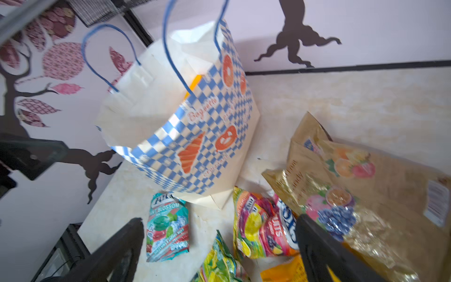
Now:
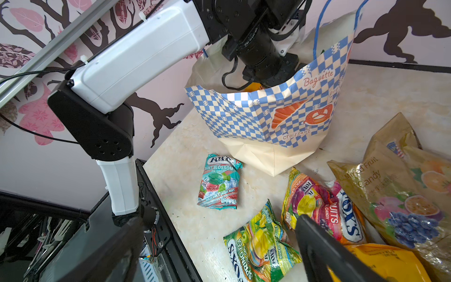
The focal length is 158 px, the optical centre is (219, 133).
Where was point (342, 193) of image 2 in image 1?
[280, 201]
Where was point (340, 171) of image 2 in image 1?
[272, 181]
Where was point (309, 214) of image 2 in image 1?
[256, 235]
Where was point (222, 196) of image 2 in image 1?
[171, 242]
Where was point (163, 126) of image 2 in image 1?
[101, 174]
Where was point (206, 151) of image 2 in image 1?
[151, 191]
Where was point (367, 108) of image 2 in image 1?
[287, 112]
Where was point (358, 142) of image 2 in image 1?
[287, 144]
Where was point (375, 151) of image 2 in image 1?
[294, 154]
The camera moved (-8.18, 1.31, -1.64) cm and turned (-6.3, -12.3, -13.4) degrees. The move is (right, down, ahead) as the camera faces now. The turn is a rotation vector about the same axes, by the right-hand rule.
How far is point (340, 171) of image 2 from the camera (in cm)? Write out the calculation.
Same point in image 1: (272, 181)
Lens distortion: small
Corrected for the turn = (272, 181) rotated by (6.3, 12.3, 13.4) degrees = (299, 182)
Disparity in x = 299 - 340 = -41 px
Pixels from centre = 299 - 219 = 80 px
Depth = (focal length * move right - pixels from centre * move ahead) / disparity = (158 * (-8.18) - 80 * (-1.64)) / (-41) = (-1292.44 - (-131.2)) / (-41) = -1161.24 / (-41) = 28.3 cm
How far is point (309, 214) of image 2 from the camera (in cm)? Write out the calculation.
Same point in image 1: (256, 235)
Lens distortion: small, but non-square pixels can throw off triangulation
Estimated depth ~ 30.1 cm
